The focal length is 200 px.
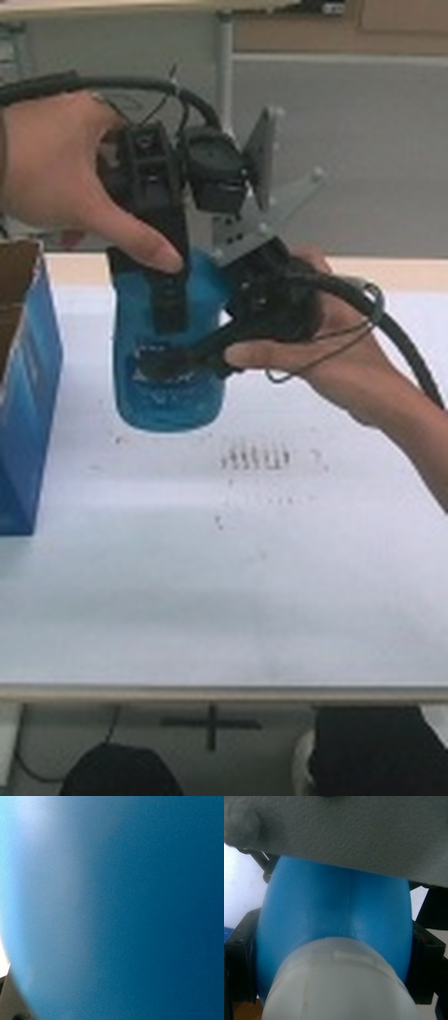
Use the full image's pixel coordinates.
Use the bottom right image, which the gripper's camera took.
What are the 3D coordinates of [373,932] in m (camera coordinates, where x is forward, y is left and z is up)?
(0.074, -0.013, -0.009)

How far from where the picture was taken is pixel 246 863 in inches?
13.45

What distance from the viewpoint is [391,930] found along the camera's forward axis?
7.8cm

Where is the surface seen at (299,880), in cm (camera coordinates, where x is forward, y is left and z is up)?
(7.4, 1.4, 1.0)

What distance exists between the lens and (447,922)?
1.728 ft

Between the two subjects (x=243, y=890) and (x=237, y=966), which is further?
(x=243, y=890)

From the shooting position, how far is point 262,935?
7.5 cm

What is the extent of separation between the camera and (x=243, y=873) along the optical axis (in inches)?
13.61

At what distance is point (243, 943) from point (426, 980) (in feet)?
0.229

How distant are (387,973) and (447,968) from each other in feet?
0.095

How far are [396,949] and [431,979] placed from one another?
0.72 inches

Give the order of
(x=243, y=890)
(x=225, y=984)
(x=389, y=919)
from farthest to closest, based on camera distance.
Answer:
1. (x=243, y=890)
2. (x=389, y=919)
3. (x=225, y=984)

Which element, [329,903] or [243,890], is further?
[243,890]

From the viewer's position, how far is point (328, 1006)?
0.152ft

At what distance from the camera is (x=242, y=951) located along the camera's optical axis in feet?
0.226

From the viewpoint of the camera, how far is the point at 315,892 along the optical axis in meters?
0.072
